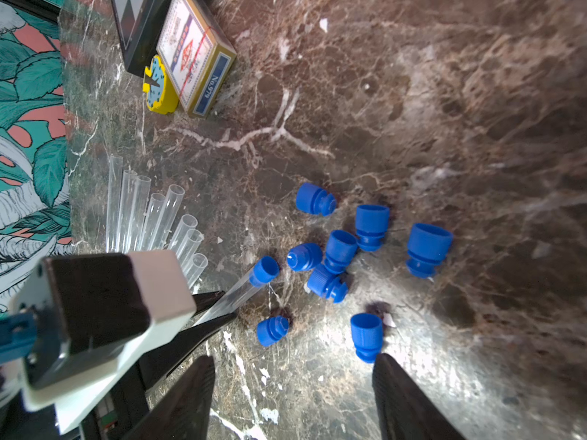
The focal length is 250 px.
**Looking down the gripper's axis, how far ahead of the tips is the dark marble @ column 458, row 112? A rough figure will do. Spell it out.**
Fifty-two millimetres

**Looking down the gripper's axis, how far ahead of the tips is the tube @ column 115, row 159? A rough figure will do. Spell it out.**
Three hundred seven millimetres

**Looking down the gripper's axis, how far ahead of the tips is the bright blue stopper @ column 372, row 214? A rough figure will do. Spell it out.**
Forty-five millimetres

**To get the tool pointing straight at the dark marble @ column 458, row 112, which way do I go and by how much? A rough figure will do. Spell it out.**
Seventy-one millimetres to the right / eighty-one millimetres up

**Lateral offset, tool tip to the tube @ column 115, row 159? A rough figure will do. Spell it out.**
Two hundred sixty-four millimetres to the left

